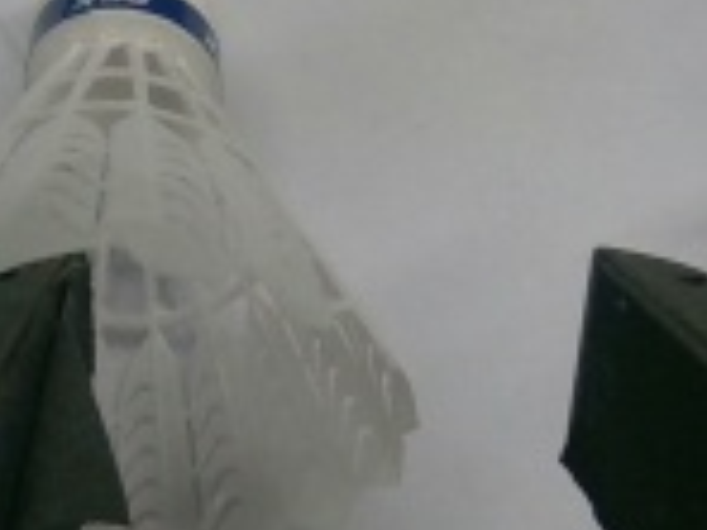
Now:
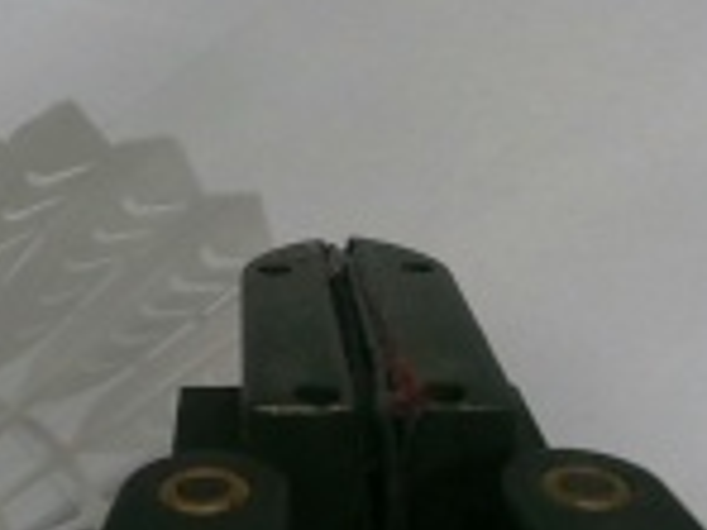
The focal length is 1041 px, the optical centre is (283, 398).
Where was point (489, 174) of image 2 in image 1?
out of view
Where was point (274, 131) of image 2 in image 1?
out of view
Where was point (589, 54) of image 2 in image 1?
out of view
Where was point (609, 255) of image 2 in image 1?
[539, 75]
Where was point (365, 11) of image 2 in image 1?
out of view
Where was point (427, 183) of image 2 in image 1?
out of view
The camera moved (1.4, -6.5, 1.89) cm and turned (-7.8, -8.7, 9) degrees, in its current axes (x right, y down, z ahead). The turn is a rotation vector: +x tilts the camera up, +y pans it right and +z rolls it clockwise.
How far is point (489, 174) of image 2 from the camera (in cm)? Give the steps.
Match in image 1: out of view, so can't triangulate
Depth by eye ≈ 13.8 cm
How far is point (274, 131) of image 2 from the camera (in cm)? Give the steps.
Match in image 1: out of view, so can't triangulate
Depth by eye ≈ 13.9 cm
